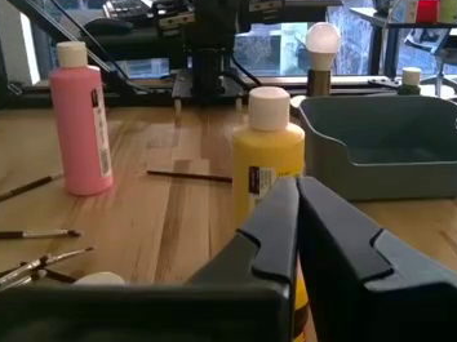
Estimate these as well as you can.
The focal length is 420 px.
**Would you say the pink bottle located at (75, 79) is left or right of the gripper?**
left

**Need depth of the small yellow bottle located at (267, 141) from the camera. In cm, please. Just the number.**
26.8

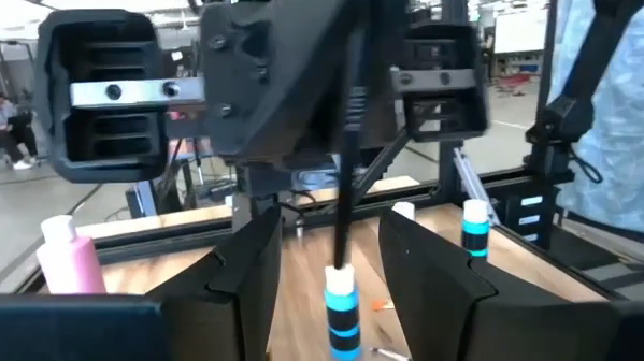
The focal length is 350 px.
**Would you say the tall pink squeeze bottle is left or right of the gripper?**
left

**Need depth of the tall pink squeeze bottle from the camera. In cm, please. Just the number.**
35.2

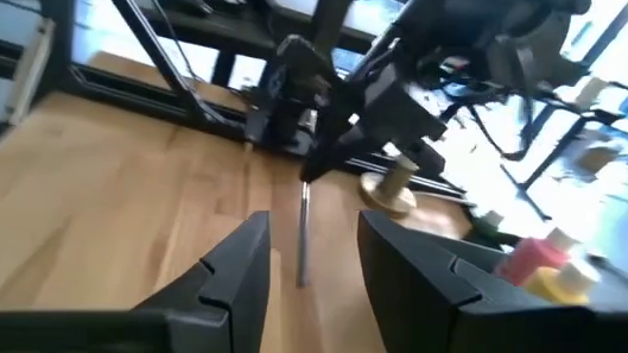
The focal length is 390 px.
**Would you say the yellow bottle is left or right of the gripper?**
right

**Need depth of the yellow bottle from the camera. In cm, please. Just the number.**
36.0

